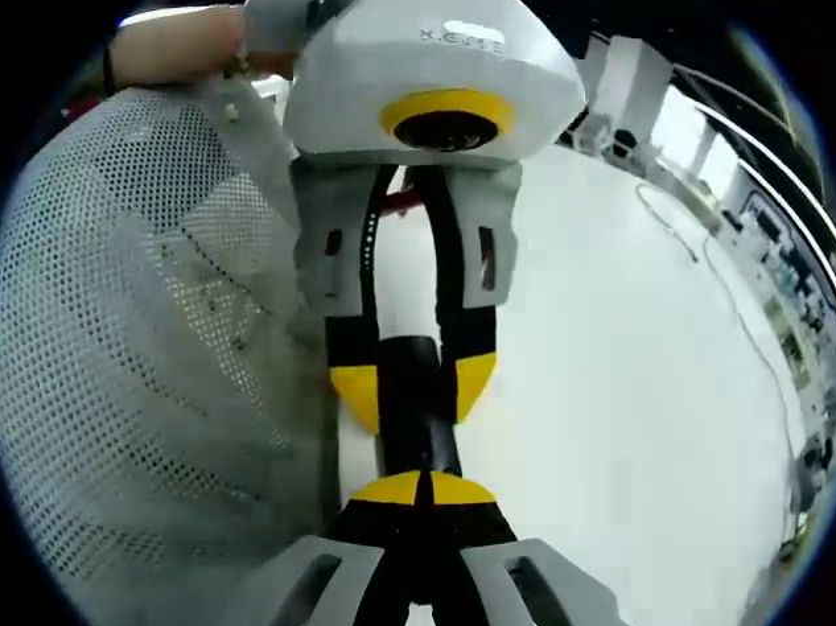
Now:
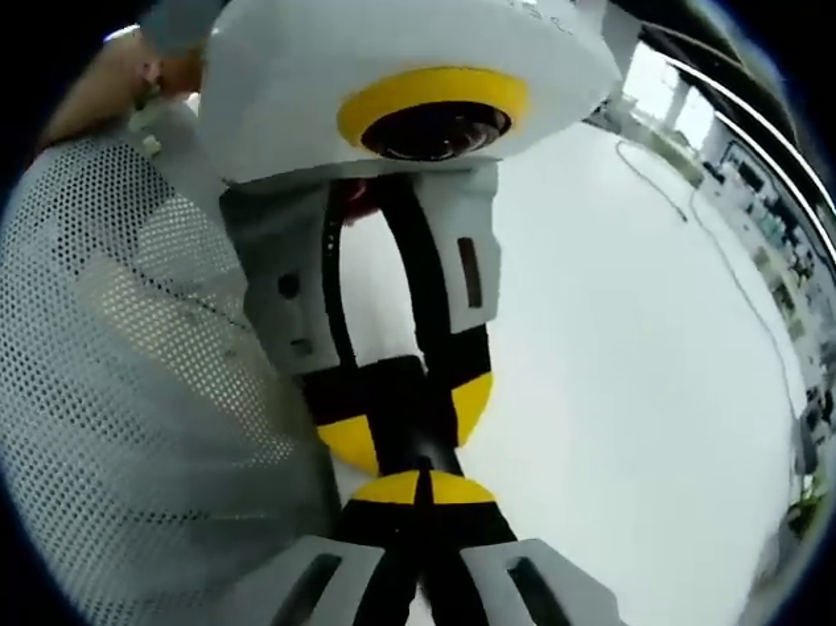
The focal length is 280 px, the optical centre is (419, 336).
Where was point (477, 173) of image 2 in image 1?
[500, 175]
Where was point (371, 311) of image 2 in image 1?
[394, 297]
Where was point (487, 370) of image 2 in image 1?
[492, 350]
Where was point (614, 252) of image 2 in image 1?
[624, 281]
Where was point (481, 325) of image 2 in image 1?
[491, 306]
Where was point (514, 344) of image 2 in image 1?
[521, 343]
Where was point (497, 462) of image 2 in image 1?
[494, 448]
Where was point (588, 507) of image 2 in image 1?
[579, 509]
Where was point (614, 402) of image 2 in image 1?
[612, 411]
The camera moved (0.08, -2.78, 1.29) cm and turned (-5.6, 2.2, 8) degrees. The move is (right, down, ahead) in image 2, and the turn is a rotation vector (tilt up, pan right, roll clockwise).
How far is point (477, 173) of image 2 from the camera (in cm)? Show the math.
In image 1: (500, 175)
Lens distortion: too large to triangulate
Estimated depth ≈ 8.0 cm
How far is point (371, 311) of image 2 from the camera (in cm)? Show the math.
In image 1: (394, 297)
Lens distortion: small
Corrected for the turn = (394, 297) rotated by (5.6, -2.2, -8) degrees = (375, 273)
Disparity in y = 273 - 311 = -38 px
Pixels from centre = 273 - 336 = -63 px
Depth = (focal length × move down - pixels from centre × move ahead) / disparity = (280 × (-2.78) - (-63) × 1.29) / (-38) = (-778.4 - (-81.27)) / (-38) = -697.13 / (-38) = 18.3 cm
